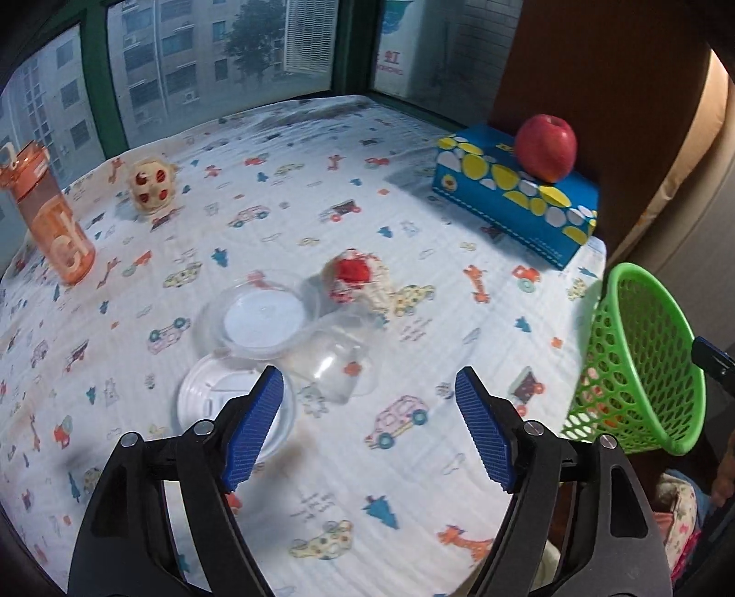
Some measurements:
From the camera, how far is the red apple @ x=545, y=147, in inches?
~9.3 in
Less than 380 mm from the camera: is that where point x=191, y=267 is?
yes
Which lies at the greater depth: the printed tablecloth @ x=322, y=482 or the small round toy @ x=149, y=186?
the small round toy
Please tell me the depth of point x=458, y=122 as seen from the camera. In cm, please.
~56.4 cm
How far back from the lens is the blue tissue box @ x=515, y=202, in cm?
~29.6 cm
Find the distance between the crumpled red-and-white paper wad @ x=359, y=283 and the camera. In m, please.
~0.221 m
